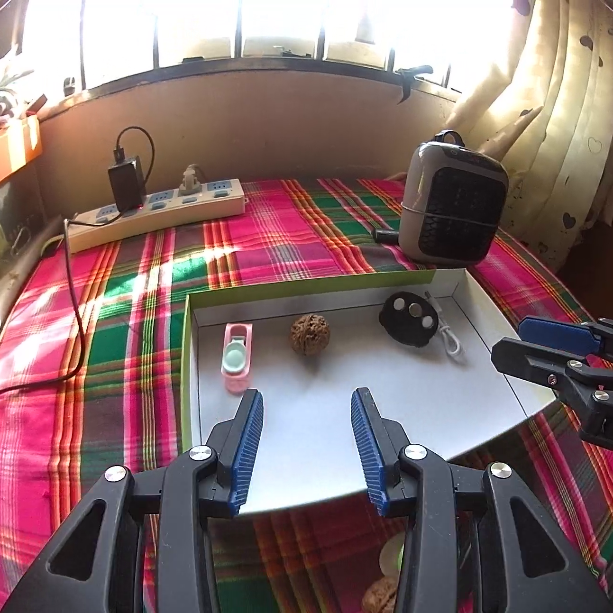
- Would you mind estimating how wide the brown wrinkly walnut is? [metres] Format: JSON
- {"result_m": 0.027}
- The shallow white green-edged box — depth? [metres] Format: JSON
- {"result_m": 0.184}
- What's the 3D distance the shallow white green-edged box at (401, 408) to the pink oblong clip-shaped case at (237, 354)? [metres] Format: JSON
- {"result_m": 0.113}
